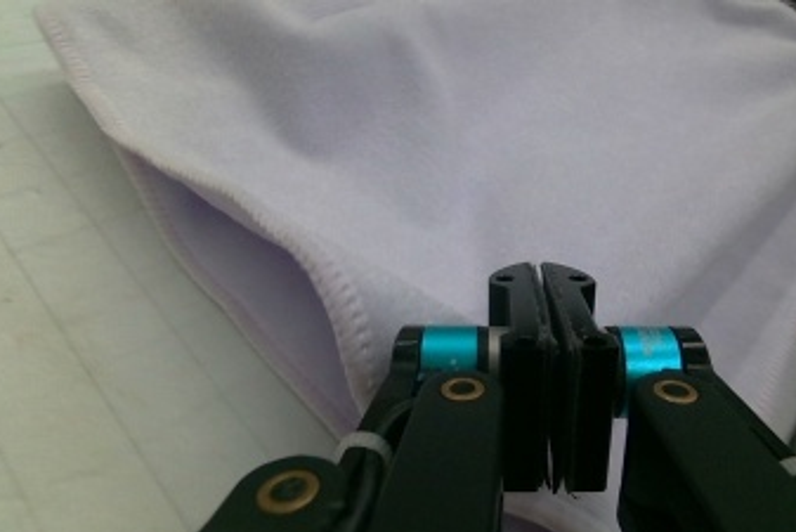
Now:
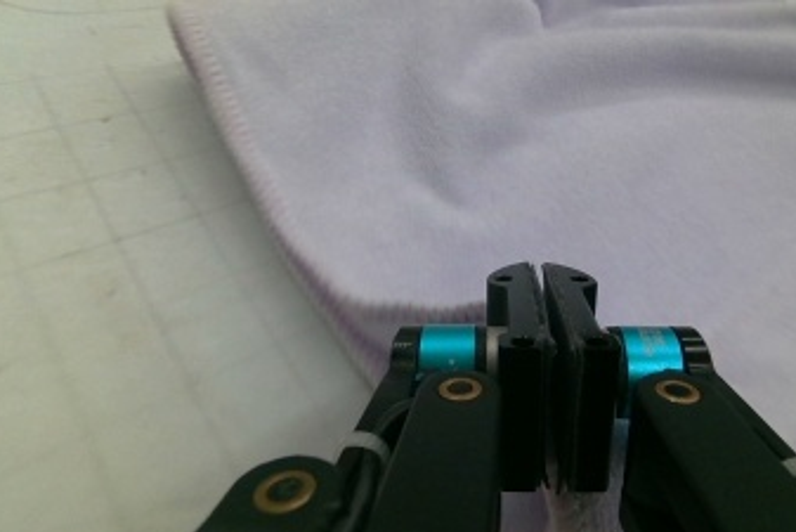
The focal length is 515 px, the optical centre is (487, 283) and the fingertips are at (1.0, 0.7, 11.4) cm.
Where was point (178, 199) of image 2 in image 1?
[73, 212]
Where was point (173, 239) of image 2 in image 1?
[69, 248]
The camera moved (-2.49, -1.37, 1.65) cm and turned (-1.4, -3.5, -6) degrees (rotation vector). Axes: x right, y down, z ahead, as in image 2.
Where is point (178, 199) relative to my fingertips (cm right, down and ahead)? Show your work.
Same point in image 1: (73, 212)
Lens distortion: small
Without the rotation = (73, 212) rotated by (1.4, 3.5, 6) degrees = (130, 163)
Shift in x = 130 - 178 = -48 px
Pixels from centre = 130 - 487 = -357 px
Depth = (focal length * move right - pixels from centre * move ahead) / shift = (515 * (-2.49) - (-357) * 1.65) / (-48) = (-1282.35 - (-589.05)) / (-48) = -693.3 / (-48) = 14.4 cm
Right of the camera = (x - centre x) * depth / focal length = (178 - 487) * 14.4 / 515 = -8.6 cm
Down from the camera = (y - centre y) * depth / focal length = (199 - 283) * 14.4 / 515 = -2.3 cm
Offset = (right, down, depth) - fingertips = (-8.6, -2.3, 14.4) - (1.0, 0.7, 11.4) = (-9.6, -3.0, 3.0) cm
Between the fingers? no
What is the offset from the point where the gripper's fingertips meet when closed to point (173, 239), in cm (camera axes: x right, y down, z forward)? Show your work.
Same point in image 1: (69, 248)
Lens distortion: small
Without the rotation = (69, 248) rotated by (1.4, 3.5, 6) degrees = (124, 197)
Shift in x = 124 - 173 = -49 px
Pixels from centre = 124 - 487 = -363 px
Depth = (focal length * move right - pixels from centre * move ahead) / shift = (515 * (-2.49) - (-363) * 1.65) / (-49) = (-1282.35 - (-598.95)) / (-49) = -683.4 / (-49) = 13.9 cm
Right of the camera = (x - centre x) * depth / focal length = (173 - 487) * 13.9 / 515 = -8.5 cm
Down from the camera = (y - centre y) * depth / focal length = (239 - 283) * 13.9 / 515 = -1.2 cm
Offset = (right, down, depth) - fingertips = (-8.5, -1.2, 13.9) - (1.0, 0.7, 11.4) = (-9.5, -1.9, 2.5) cm
Between the fingers? no
